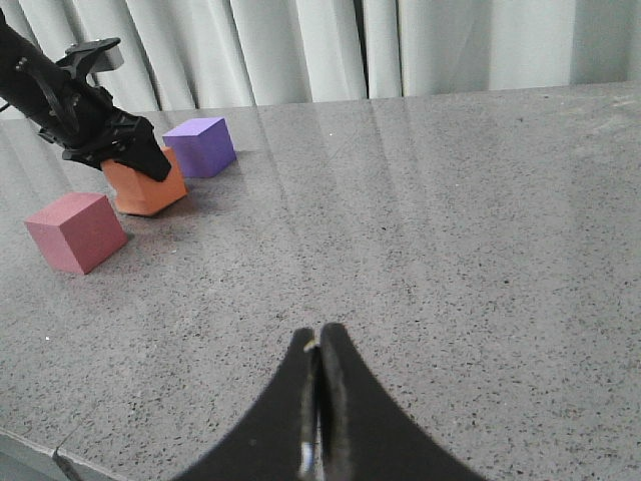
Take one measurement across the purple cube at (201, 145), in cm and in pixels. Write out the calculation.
Real size ≈ 8.0 cm
Edges: (189, 121), (215, 173)
Size in pixels = √((215 - 189)² + (173 - 121)²) = 58 px
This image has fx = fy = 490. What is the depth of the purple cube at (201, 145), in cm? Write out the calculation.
Distance = focal length × real size / size in pixels = 490 × 8.0 / 58 = 67.6 cm
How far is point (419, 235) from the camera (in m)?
0.428
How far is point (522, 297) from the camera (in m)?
0.340
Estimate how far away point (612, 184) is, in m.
0.432
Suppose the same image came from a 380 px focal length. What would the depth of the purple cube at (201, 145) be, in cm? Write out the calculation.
Distance = focal length × real size / size in pixels = 380 × 8.0 / 58 = 52.4 cm
